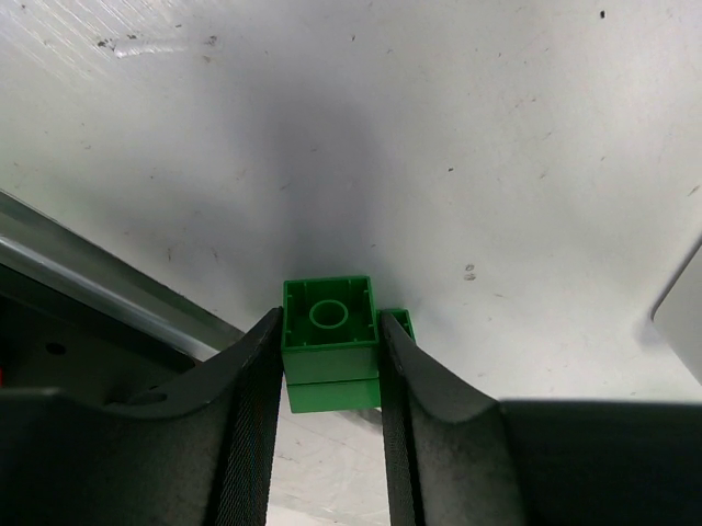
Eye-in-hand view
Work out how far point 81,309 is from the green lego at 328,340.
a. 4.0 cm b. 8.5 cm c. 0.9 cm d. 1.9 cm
b.

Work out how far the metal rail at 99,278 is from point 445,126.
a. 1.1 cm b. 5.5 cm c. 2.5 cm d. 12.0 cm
d.

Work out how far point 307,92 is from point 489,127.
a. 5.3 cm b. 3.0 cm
a.

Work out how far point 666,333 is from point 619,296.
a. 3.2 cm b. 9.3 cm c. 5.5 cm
a.

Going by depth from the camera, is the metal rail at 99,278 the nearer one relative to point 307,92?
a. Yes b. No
b.

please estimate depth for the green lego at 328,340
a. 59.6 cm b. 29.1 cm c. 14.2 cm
c.

